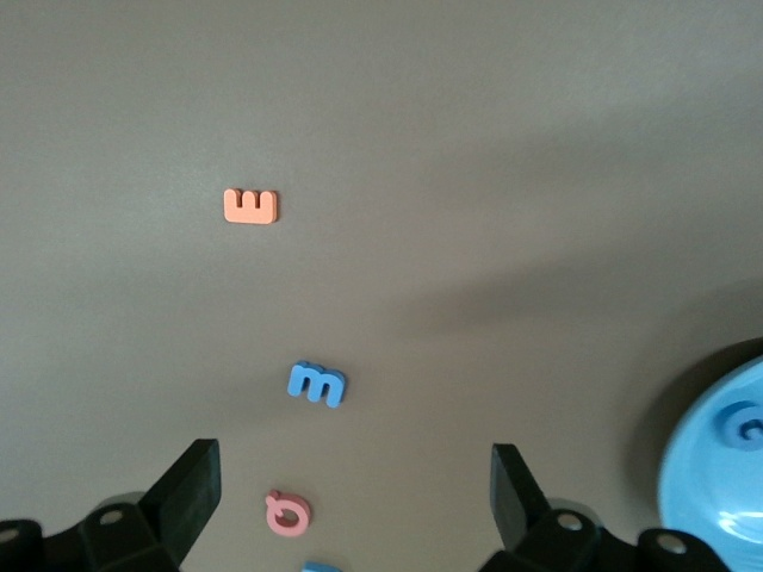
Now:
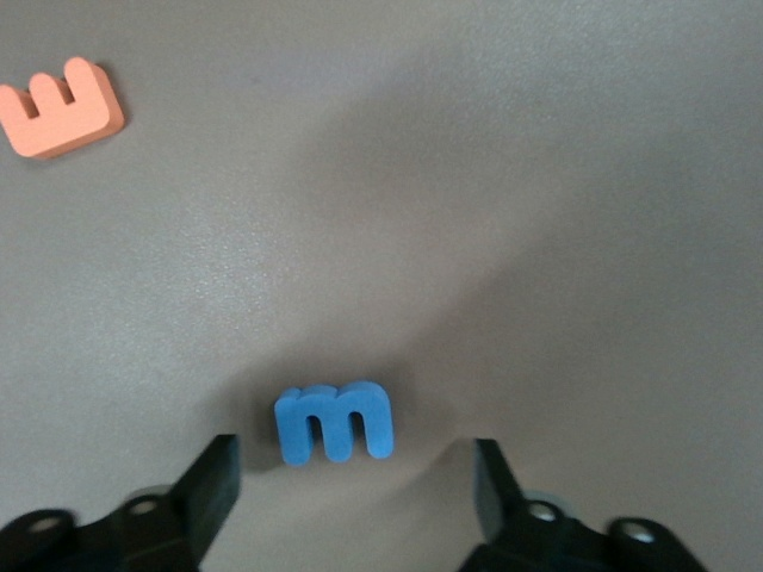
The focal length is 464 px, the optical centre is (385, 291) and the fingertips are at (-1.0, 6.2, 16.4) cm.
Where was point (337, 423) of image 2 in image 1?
[317, 385]
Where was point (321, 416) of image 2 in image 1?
[311, 379]
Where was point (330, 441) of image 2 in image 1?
[311, 391]
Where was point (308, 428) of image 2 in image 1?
[303, 382]
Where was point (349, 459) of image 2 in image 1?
[317, 402]
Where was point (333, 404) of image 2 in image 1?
[318, 376]
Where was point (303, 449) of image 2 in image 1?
[298, 390]
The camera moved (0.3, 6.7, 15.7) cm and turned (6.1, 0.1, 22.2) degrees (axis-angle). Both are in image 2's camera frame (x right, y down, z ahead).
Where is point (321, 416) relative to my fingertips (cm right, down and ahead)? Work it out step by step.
Same point in image 1: (311, 379)
Lens distortion: small
Without the rotation = (311, 379) rotated by (-6.1, -0.1, -22.2) degrees = (358, 453)
Parallax in x = 358 - 321 = 37 px
Pixels from centre = 358 - 385 = -27 px
Depth = (focal length * move right - pixels from centre * move ahead) / parallax = (464 * 0.3 - (-27) * 15.7) / 37 = (139.2 - (-423.9)) / 37 = 563.1 / 37 = 15.2 cm
Right of the camera = (x - centre x) * depth / focal length = (321 - 385) * 15.2 / 464 = -2.1 cm
Down from the camera = (y - centre y) * depth / focal length = (416 - 291) * 15.2 / 464 = 4.1 cm
Offset = (right, down, depth) - fingertips = (-2.1, 4.1, 15.2) - (-1.0, 6.2, 16.4) = (-1.1, -2.1, -1.2) cm
Between the fingers? no
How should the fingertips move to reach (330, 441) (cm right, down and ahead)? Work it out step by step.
Same point in image 1: (311, 391)
Lens distortion: small
Without the rotation = (311, 391) rotated by (-6.1, -0.1, -22.2) degrees = (362, 465)
Parallax in x = 362 - 330 = 32 px
Pixels from centre = 362 - 385 = -23 px
Depth = (focal length * move right - pixels from centre * move ahead) / parallax = (464 * 0.3 - (-23) * 15.7) / 32 = (139.2 - (-361.1)) / 32 = 500.3 / 32 = 15.6 cm
Right of the camera = (x - centre x) * depth / focal length = (330 - 385) * 15.6 / 464 = -1.8 cm
Down from the camera = (y - centre y) * depth / focal length = (441 - 291) * 15.6 / 464 = 5.0 cm
Offset = (right, down, depth) - fingertips = (-1.8, 5.0, 15.6) - (-1.0, 6.2, 16.4) = (-0.8, -1.2, -0.8) cm
Between the fingers? maybe
